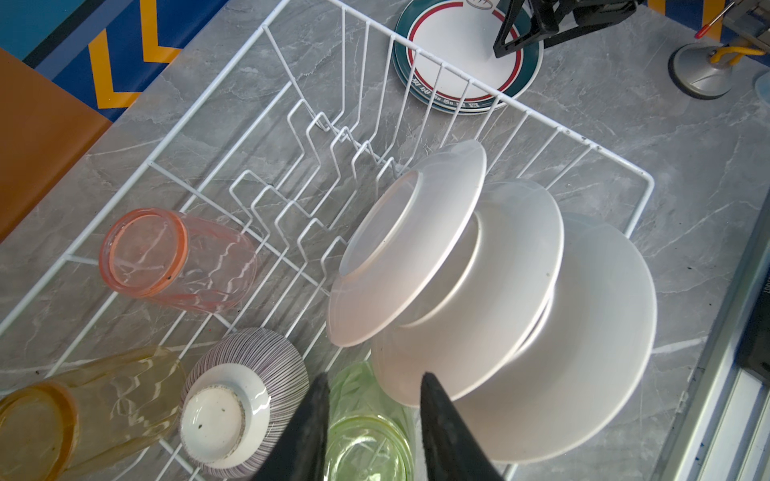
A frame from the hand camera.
the racked green tumbler at x=366, y=441 depth along approach from fingertips - 3.4 centimetres.
the racked green tumbler at x=366, y=441 offset left or right of the fingertips - Left: 0.4 centimetres.
in-hand camera vertical offset from the tool axis to the racked green tumbler at x=366, y=441 - Down: 9.2 centimetres.
